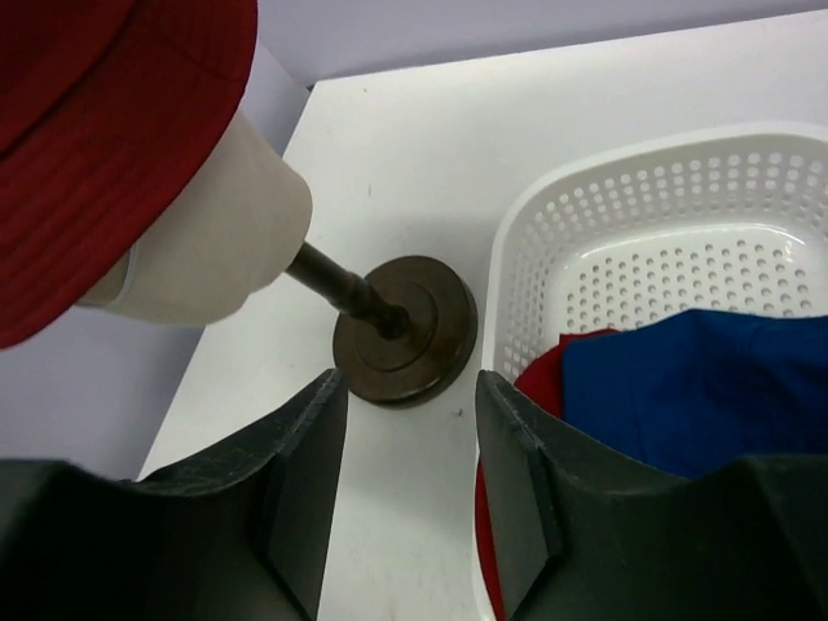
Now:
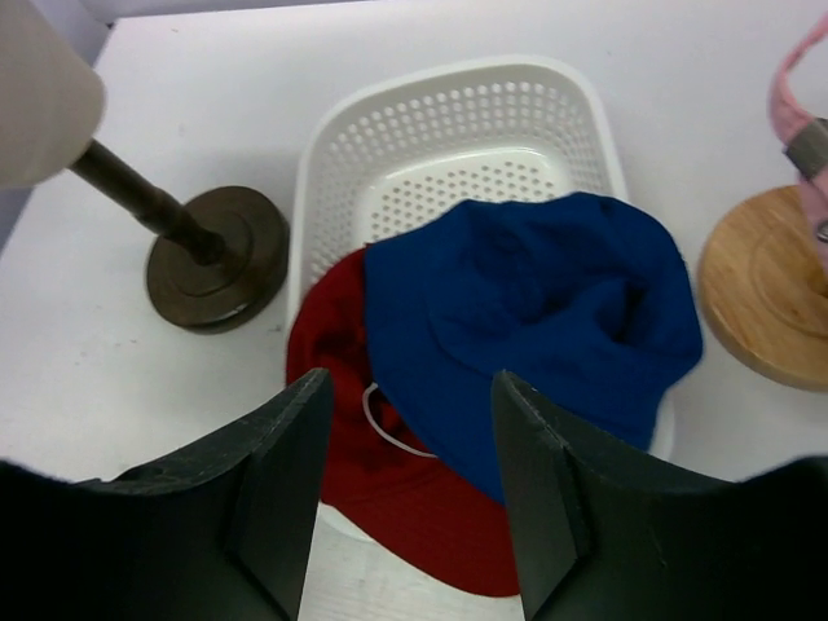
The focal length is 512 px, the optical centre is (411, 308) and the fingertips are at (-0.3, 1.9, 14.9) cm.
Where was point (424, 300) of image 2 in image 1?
[637, 424]
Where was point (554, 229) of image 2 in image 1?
out of view
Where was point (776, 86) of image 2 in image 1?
out of view
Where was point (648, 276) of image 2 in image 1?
out of view
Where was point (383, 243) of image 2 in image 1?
[583, 339]
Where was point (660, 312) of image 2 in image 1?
out of view
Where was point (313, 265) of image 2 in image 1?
[506, 363]
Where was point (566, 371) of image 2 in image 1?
out of view
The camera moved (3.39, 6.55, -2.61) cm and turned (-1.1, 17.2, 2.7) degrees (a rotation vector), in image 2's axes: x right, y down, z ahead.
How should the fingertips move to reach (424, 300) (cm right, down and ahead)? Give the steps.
In image 1: (637, 424)
Lens distortion: small
With the camera's turn undone = (637, 424) rotated by (1.1, -17.2, -2.7) degrees = (474, 398)
Shift in y = 398 − 300 = 98 px
Pixels from centre = 398 − 308 = 90 px
Depth = (focal length × move down − pixels from centre × move ahead) ÷ shift = (512 × 6.55 − 90 × (-2.61)) ÷ 98 = (3353.6 − (-234.9)) ÷ 98 = 3588.5 ÷ 98 = 36.6 cm
Right of the camera = (x − centre x) × depth ÷ focal length = (424 − 411) × 36.6 ÷ 512 = 0.9 cm
Down from the camera = (y − centre y) × depth ÷ focal length = (300 − 308) × 36.6 ÷ 512 = -0.6 cm
Offset = (right, down, depth) − fingertips = (0.9, -0.6, 36.6) − (-0.3, 1.9, 14.9) = (1.2, -2.5, 21.7) cm
Between the fingers? no
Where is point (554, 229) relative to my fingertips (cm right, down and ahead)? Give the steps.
In image 1: out of view, so can't triangulate
Estimated depth ≈ 31.2 cm
Right of the camera = (x − centre x) × depth ÷ focal length = (554 − 411) × 31.2 ÷ 512 = 8.7 cm
Down from the camera = (y − centre y) × depth ÷ focal length = (229 − 308) × 31.2 ÷ 512 = -4.8 cm
Offset = (right, down, depth) − fingertips = (8.7, -4.8, 31.2) − (-0.3, 1.9, 14.9) = (9.0, -6.7, 16.3) cm
Between the fingers? no
